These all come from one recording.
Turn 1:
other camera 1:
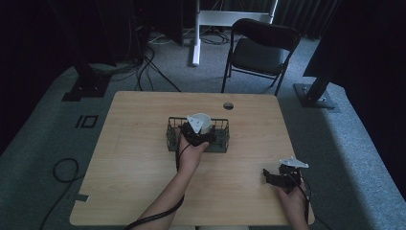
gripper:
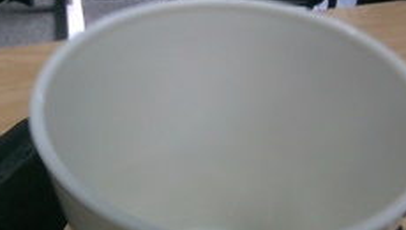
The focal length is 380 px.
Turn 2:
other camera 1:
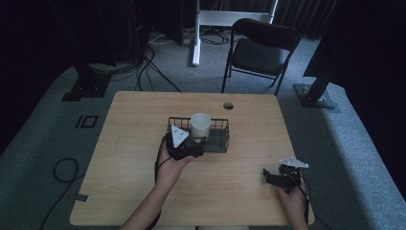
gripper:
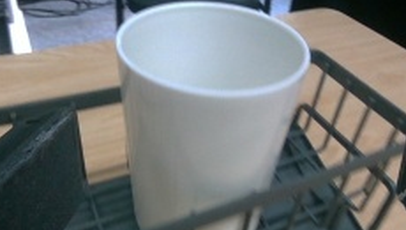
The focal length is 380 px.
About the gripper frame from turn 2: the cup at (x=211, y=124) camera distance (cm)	12.5
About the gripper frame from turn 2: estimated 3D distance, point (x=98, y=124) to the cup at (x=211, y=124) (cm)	22.3
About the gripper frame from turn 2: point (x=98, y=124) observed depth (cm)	32.8
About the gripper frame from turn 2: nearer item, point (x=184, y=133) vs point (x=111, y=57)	point (x=184, y=133)
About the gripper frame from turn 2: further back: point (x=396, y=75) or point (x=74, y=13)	point (x=74, y=13)
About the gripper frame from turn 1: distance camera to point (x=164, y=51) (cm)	9.8
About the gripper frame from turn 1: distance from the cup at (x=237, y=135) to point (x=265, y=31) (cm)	3.2
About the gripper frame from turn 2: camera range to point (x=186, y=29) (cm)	17.5
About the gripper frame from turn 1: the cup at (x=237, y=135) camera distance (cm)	11.4
